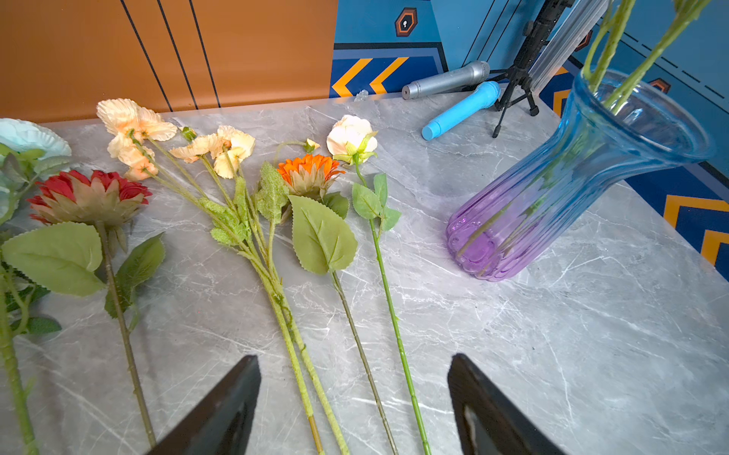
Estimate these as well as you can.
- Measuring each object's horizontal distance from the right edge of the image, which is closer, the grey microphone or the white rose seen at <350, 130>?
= the grey microphone
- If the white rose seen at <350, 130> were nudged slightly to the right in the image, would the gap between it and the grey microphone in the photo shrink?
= yes
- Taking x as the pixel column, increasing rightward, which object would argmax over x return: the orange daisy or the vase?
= the vase
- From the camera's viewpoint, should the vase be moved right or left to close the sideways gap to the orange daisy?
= left
